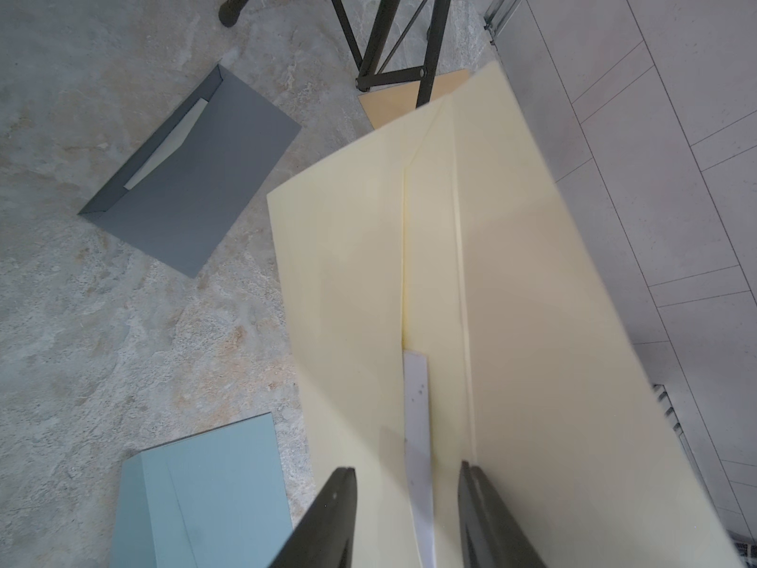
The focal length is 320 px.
To line up on the dark grey envelope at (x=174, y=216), the camera view shows the gripper should go up.
Compared with the jaws, the dark grey envelope is off to the left.
